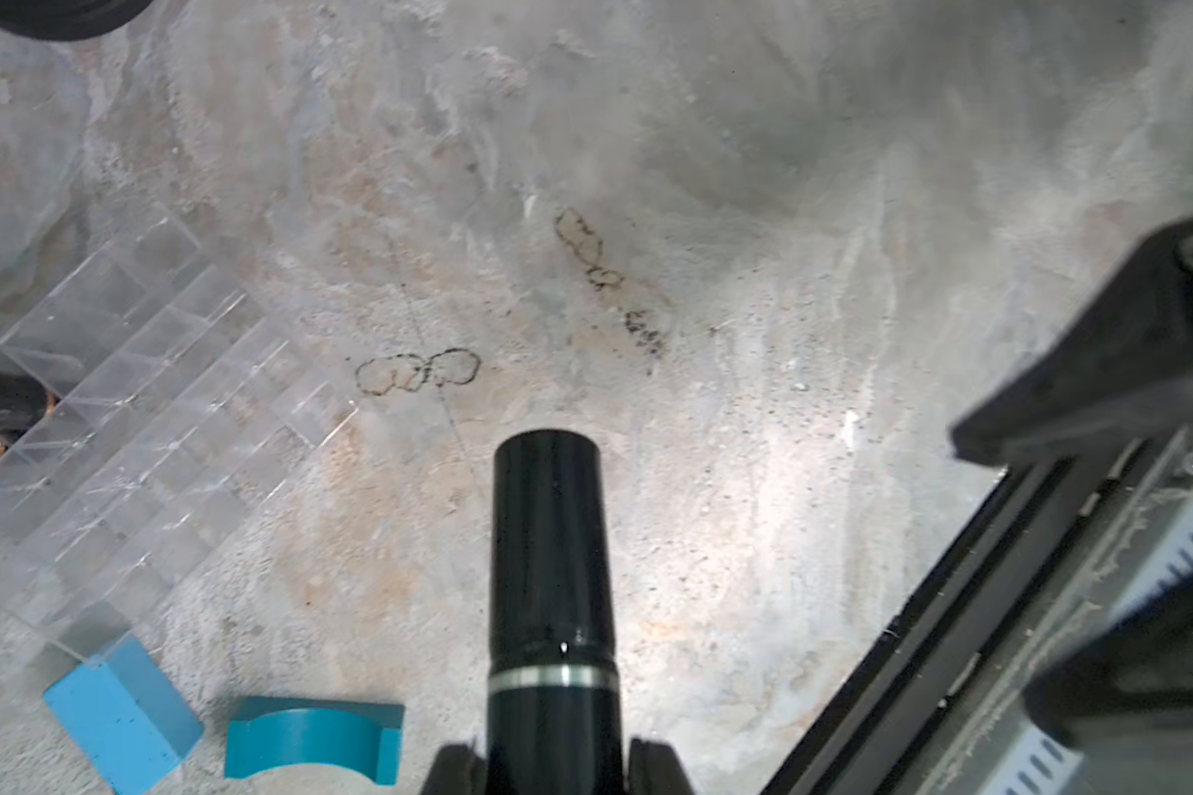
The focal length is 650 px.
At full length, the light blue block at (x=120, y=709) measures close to 56 millimetres.
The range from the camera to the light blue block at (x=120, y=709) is 275 millimetres.
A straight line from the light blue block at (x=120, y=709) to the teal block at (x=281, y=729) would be 66 millimetres long.
